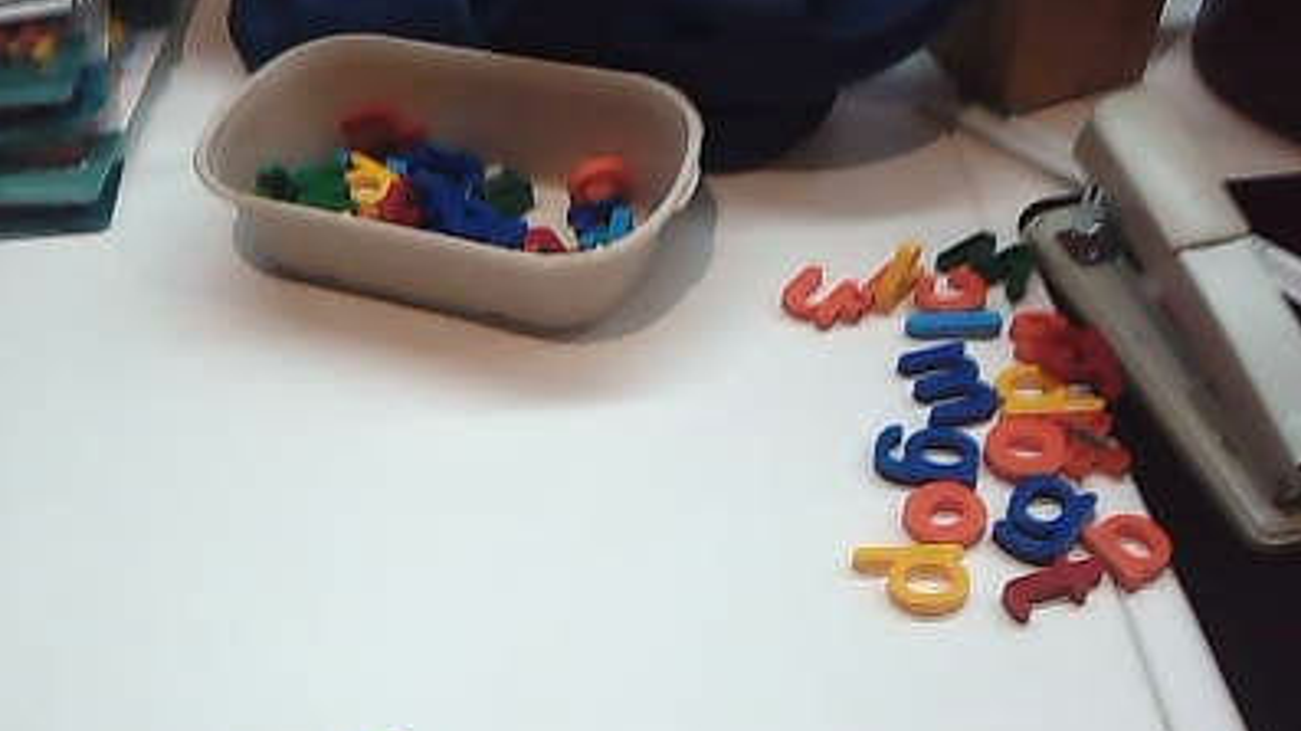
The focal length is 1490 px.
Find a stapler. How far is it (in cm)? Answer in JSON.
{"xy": [1151, 257], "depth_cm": 48.1}
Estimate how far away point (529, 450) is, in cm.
51.2
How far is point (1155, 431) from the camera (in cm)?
48.4
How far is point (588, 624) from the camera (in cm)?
45.9
